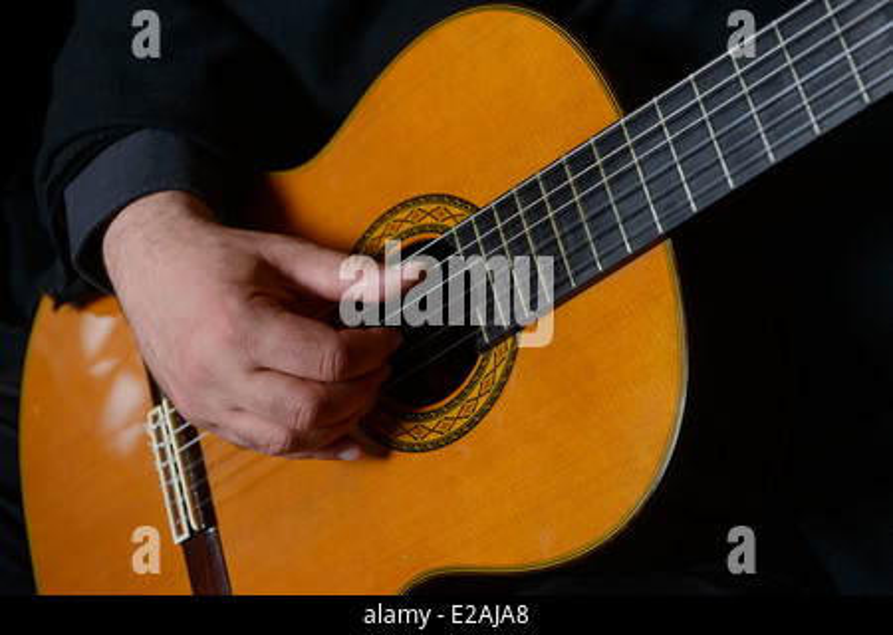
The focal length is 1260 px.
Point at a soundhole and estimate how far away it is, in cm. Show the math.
Pixel: (433, 340)
Opposite edges: (423, 407), (447, 245)
Size in the image = sqrt((447 - 423)^2 + (407 - 245)^2) = 164 px
Physical size: about 8.5 cm
Depth = focal length * physical size / size in the image = 1260 * 8.5 / 164 = 65.3 cm
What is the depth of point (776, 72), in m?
0.515
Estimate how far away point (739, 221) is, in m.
0.570
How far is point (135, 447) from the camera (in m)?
0.752
